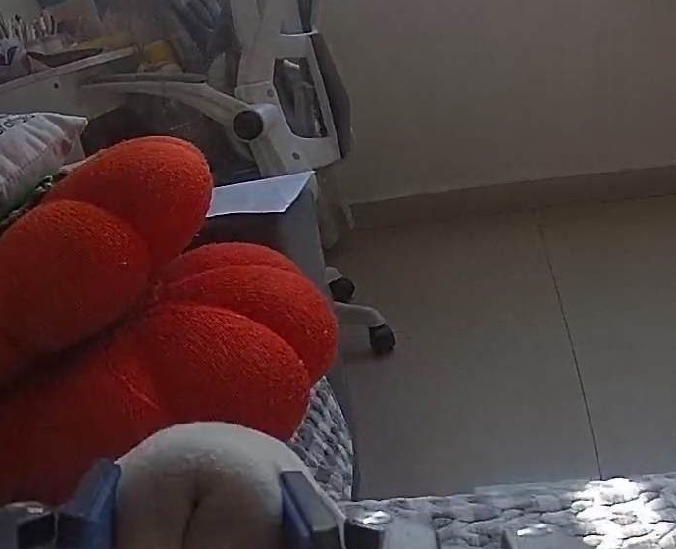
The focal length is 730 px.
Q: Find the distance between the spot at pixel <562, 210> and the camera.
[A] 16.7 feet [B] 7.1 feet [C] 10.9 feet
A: B
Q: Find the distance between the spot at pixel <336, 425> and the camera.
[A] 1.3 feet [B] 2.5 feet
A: B
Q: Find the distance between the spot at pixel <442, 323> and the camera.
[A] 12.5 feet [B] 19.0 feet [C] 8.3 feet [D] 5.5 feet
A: D
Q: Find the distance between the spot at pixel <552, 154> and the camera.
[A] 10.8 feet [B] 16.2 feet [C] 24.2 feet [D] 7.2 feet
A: D
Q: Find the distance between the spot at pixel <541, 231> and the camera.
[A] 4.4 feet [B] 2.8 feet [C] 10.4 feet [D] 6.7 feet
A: D
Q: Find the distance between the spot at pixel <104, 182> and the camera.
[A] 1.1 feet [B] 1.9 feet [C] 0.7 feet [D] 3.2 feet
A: B
